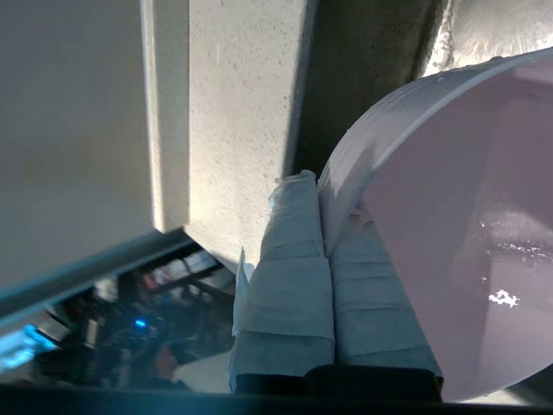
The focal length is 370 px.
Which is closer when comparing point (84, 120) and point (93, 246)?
point (84, 120)

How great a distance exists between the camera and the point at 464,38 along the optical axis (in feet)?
1.317

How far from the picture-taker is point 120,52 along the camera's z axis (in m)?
0.380

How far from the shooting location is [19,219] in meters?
0.384

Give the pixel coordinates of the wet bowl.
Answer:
[488,202]

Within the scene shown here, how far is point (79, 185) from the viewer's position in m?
0.414

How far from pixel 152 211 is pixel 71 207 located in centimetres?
10.3

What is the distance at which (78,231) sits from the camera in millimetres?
439

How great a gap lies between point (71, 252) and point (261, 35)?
0.330 metres

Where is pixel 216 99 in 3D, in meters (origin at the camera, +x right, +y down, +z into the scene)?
(-0.063, -0.112, 0.390)

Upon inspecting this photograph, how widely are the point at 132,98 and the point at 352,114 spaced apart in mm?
242

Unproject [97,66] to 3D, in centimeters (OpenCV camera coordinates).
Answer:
(-17.7, -13.9, 37.1)

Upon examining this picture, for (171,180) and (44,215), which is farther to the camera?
(171,180)

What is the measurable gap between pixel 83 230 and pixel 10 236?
73 millimetres

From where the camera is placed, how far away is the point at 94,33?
0.355 meters

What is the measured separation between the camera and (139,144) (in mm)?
442

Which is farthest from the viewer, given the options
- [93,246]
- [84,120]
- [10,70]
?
[93,246]

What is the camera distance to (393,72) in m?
0.425
